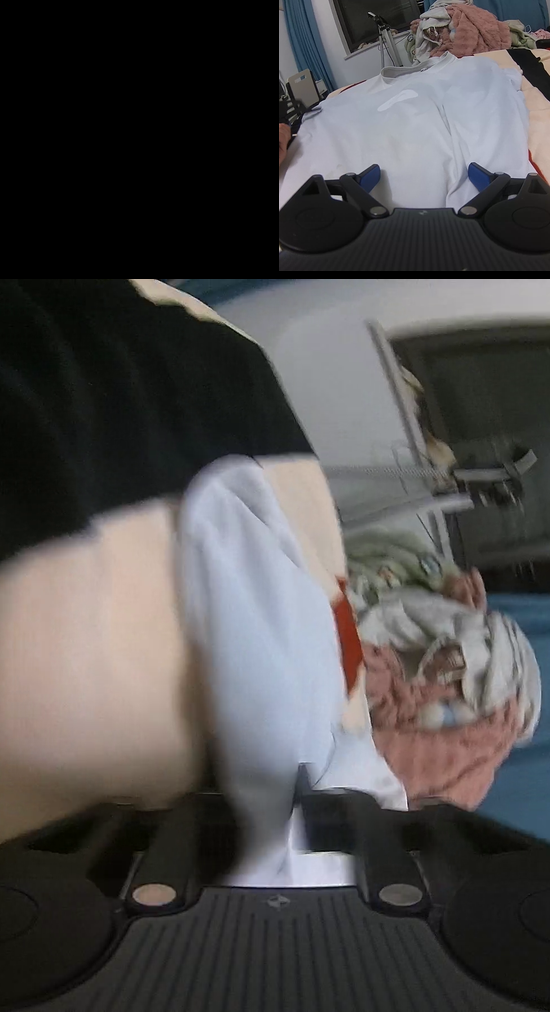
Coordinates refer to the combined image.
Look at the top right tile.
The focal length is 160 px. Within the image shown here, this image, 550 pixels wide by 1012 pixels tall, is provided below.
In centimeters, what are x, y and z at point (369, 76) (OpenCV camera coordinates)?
(-54.0, -68.3, 166.1)

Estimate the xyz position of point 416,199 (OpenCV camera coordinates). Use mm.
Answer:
(1, 58, 134)

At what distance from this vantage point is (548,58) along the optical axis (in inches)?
11.32

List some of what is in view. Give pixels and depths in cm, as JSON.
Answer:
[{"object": "T-shirt", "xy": [413, 129], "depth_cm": 20.6}]

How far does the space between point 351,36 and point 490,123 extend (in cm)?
195.0

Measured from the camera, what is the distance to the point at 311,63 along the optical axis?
1.502m

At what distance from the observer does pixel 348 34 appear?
1.454 meters

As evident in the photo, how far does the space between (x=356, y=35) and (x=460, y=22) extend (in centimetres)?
131.1

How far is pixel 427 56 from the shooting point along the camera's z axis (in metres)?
1.028

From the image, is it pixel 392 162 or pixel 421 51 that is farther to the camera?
pixel 421 51

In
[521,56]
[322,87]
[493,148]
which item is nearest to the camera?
[493,148]

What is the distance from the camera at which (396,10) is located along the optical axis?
1.273m

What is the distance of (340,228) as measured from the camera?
1.90 inches

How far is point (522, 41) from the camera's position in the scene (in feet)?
2.515

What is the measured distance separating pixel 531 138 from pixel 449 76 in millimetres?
230

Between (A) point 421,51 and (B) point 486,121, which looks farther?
(A) point 421,51

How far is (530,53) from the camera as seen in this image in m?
0.330

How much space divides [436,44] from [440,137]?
3.333ft
